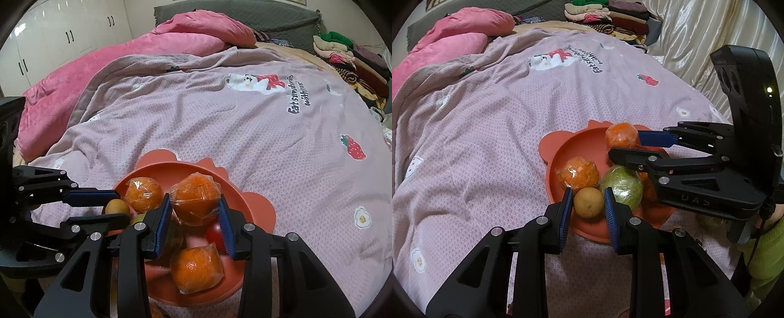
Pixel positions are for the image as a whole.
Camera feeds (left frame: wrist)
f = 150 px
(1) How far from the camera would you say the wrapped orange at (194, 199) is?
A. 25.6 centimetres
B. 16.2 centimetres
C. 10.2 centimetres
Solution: C
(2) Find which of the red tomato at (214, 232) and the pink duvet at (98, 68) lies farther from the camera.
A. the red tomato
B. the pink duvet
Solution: B
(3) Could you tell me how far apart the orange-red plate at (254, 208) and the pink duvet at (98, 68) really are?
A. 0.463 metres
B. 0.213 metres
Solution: A
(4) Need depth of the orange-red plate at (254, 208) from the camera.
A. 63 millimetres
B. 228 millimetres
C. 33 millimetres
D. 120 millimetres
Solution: D
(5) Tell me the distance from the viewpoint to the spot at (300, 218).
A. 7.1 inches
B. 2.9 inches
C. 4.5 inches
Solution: C
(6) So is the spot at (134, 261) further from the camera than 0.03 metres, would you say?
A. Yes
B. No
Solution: A
